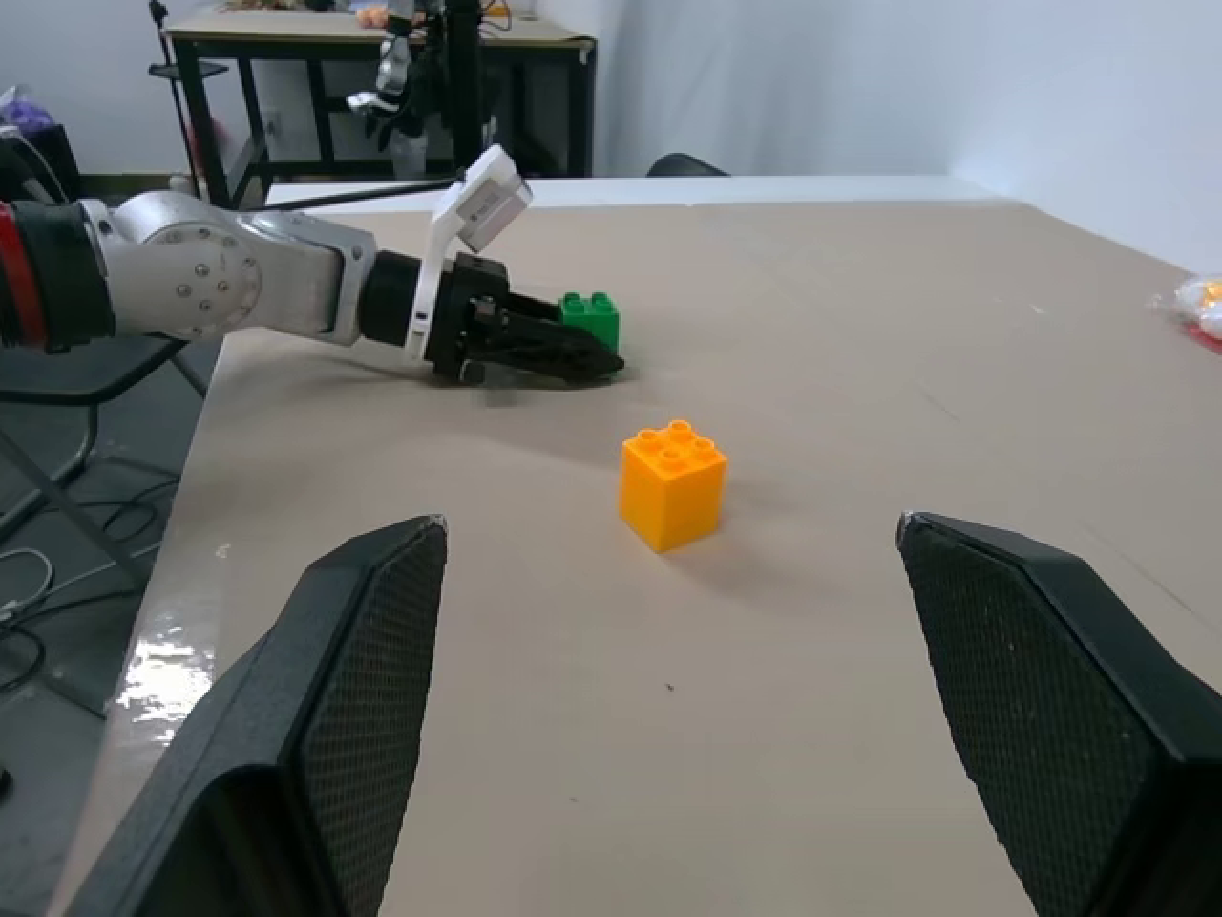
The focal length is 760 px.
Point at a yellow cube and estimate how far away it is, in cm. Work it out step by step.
Pixel: (673, 476)
Edge pixels: (668, 549), (677, 420)
Span in the image = sqrt((677 - 668)^2 + (549 - 420)^2) = 129 px
True span: about 5.3 cm
Depth = focal length * true span / span in the image = 760 * 5.3 / 129 = 31.2 cm
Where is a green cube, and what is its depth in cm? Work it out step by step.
Pixel: (596, 314)
Edge pixels: (562, 321), (619, 321)
Span in the image = 619 - 562 = 57 px
True span: about 3.1 cm
Depth = focal length * true span / span in the image = 760 * 3.1 / 57 = 41.3 cm
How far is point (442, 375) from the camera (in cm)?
40.0
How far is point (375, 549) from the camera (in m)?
0.080
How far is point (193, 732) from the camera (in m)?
0.059
